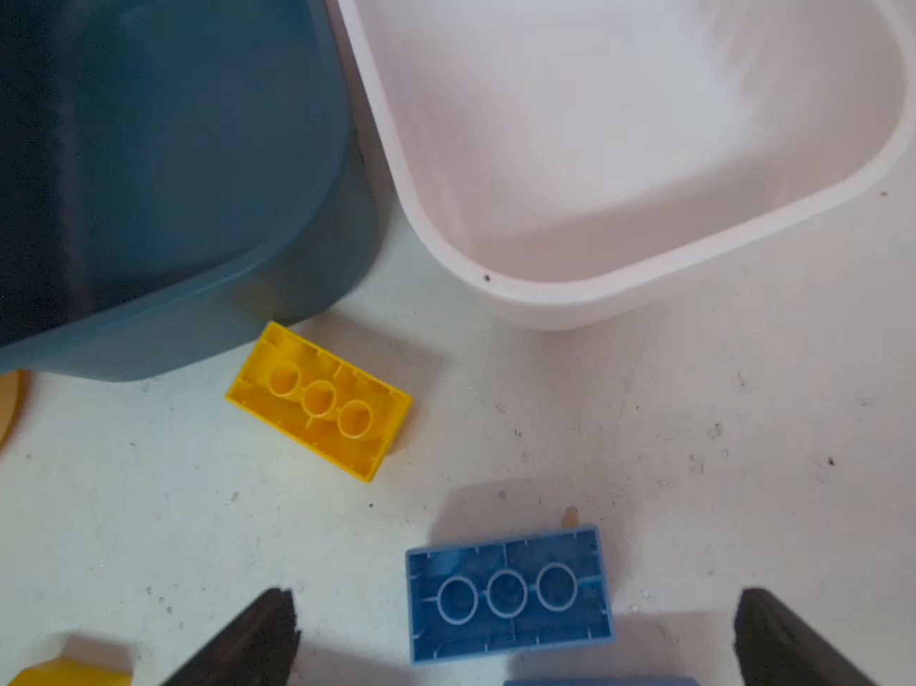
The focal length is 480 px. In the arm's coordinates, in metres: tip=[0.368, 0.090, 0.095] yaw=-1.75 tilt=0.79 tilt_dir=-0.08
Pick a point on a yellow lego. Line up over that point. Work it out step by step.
Yellow lego: pixel (335, 409)
Going straight down, the gripper lands at: (523, 573)
Offset right in the image ≈ -0.067 m
Offset up in the image ≈ 0.052 m
Image right, in the arm's axes = (cos(yaw), sin(yaw)) = (cos(-1.75), sin(-1.75)) = (-0.178, -0.984)
Image up, in the arm's axes = (-sin(yaw), cos(yaw)) = (0.984, -0.178)
Move = offset right × image right + offset up × image up = -0.067 × (-0.178, -0.984) + 0.052 × (0.984, -0.178) = (0.063, 0.057) m
New position = tip + move = (0.368, 0.090) + (0.063, 0.057) = (0.431, 0.147) m
Distance to move = √(0.063² + 0.057²) = 0.085 m
Lined up already (within 0.02 m)? 0.085 ≥ 0.02, so no
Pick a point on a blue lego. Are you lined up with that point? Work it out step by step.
Blue lego: pixel (510, 595)
Going straight down, the gripper lands at: (523, 573)
Offset right in the image ≈ -0.004 m
Offset up in the image ≈ -0.006 m
Image right, in the arm's axes = (cos(yaw), sin(yaw)) = (cos(-1.75), sin(-1.75)) = (-0.178, -0.984)
Image up, in the arm's axes = (-sin(yaw), cos(yaw)) = (0.984, -0.178)
Move = offset right × image right + offset up × image up = -0.004 × (-0.178, -0.984) + (-0.006) × (0.984, -0.178) = (-0.005, 0.005) m
New position = tip + move = (0.368, 0.090) + (-0.005, 0.005) = (0.363, 0.095) m
Distance to move = √((-0.005)² + 0.005²) = 0.007 m
Lined up (within 0.02 m)? 0.007 < 0.02, so yes
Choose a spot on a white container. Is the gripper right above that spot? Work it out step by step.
White container: pixel (638, 90)
Going straight down, the gripper lands at: (523, 573)
Offset right in the image ≈ 0.056 m
Offset up in the image ≈ 0.192 m
Image right, in the arm's axes = (cos(yaw), sin(yaw)) = (cos(-1.75), sin(-1.75)) = (-0.178, -0.984)
Image up, in the arm's axes = (-sin(yaw), cos(yaw)) = (0.984, -0.178)
Move = offset right × image right + offset up × image up = 0.056 × (-0.178, -0.984) + 0.192 × (0.984, -0.178) = (0.179, -0.089) m
New position = tip + move = (0.368, 0.090) + (0.179, -0.089) = (0.547, 0.001) m
Distance to move = √(0.179² + (-0.089)²) = 0.200 m
Lined up (within 0.02 m)? 0.200 ≥ 0.02, so no
